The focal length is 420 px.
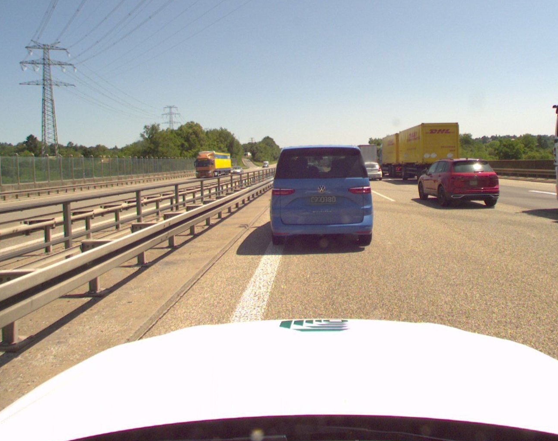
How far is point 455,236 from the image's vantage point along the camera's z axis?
8344 mm

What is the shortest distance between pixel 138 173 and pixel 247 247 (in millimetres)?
55510

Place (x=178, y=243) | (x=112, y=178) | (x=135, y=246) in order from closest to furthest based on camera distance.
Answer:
(x=135, y=246) → (x=178, y=243) → (x=112, y=178)

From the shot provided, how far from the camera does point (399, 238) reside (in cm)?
834

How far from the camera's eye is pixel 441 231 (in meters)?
8.96

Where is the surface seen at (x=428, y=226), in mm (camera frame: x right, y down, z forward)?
(3515, 140, 9642)

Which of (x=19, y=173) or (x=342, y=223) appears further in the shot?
(x=19, y=173)

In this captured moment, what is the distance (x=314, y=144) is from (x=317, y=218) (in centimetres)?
146

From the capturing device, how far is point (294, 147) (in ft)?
23.8

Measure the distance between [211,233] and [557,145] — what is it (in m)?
10.7

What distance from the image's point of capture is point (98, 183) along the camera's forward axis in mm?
46363

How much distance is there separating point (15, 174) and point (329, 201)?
120 ft

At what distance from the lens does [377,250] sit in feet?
23.9

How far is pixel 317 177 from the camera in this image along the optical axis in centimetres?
728

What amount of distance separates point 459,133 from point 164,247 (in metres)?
24.5

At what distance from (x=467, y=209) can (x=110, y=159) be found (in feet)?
154

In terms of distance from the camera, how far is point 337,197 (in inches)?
286

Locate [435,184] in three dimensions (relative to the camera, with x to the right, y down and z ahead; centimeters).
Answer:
(566, -126, 1460)

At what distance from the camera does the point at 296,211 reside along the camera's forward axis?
24.1 ft

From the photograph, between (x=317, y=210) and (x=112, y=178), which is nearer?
(x=317, y=210)

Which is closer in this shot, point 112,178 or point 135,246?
point 135,246

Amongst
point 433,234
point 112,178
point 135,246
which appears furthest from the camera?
point 112,178

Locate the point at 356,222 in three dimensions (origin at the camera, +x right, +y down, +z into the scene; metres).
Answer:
(1.38, 0.01, 7.29)
